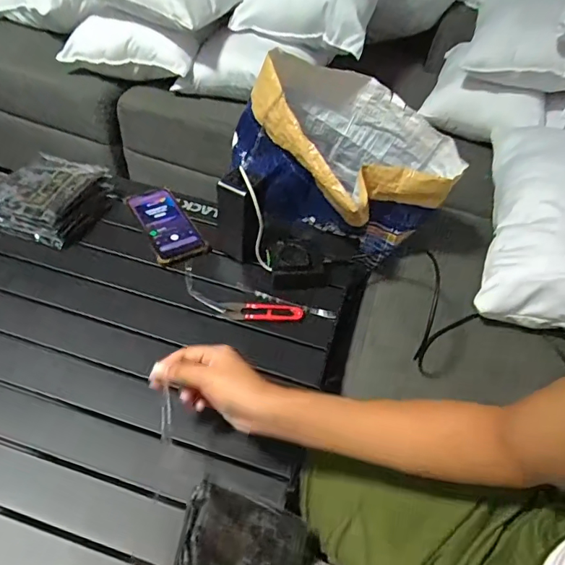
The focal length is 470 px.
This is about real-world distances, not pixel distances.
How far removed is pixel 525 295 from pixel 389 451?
392 mm

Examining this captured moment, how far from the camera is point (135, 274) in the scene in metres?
0.68

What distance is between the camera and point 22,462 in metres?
0.49

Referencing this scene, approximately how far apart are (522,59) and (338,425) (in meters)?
1.08

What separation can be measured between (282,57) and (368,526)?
65.1 cm

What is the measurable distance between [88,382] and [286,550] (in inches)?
11.62

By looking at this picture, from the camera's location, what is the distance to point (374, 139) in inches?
31.58

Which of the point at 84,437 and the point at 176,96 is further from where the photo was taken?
the point at 176,96

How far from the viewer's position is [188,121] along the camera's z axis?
1.13 meters

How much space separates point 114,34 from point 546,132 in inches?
36.90

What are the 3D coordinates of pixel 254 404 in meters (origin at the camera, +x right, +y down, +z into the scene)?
(-0.026, 0.113, 0.433)

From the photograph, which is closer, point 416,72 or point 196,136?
point 196,136

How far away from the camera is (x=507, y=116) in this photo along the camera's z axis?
1.03 m

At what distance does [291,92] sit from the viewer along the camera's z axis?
0.79 m

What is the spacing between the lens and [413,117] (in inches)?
28.12

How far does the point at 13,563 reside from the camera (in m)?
0.43

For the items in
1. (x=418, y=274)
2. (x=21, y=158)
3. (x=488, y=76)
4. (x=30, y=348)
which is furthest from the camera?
(x=21, y=158)

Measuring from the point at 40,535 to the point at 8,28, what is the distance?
133.2 centimetres

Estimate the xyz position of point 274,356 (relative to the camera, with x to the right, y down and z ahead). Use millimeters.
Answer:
(-11, 97, 616)

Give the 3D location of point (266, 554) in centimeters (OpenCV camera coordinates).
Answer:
(-1.5, 25.6, 44.1)

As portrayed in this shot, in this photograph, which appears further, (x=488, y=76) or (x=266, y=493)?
(x=488, y=76)

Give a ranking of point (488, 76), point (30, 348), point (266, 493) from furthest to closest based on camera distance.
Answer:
point (488, 76), point (30, 348), point (266, 493)

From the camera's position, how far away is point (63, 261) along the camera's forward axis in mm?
684
